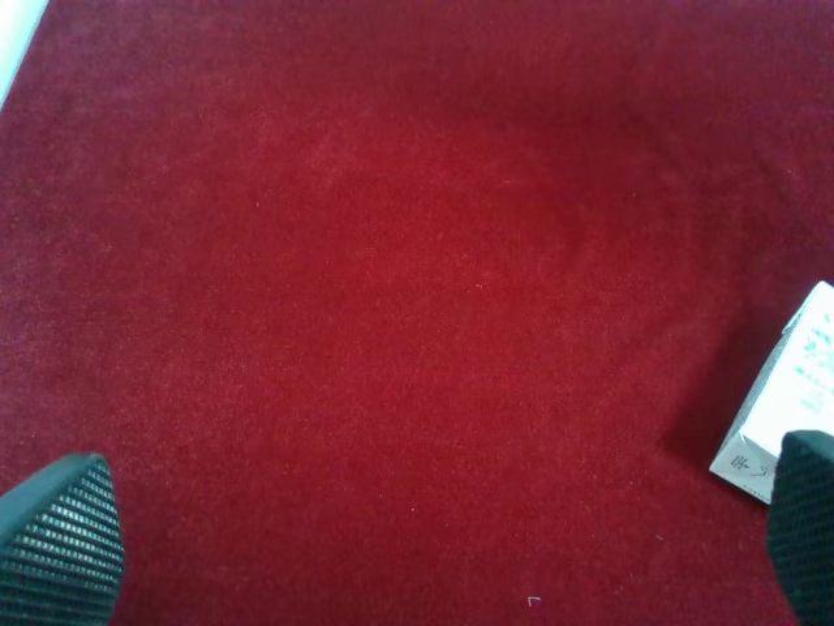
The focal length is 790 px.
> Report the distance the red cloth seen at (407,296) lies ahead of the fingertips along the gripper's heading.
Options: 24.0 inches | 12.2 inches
12.2 inches
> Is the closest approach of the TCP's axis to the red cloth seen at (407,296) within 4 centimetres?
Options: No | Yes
No
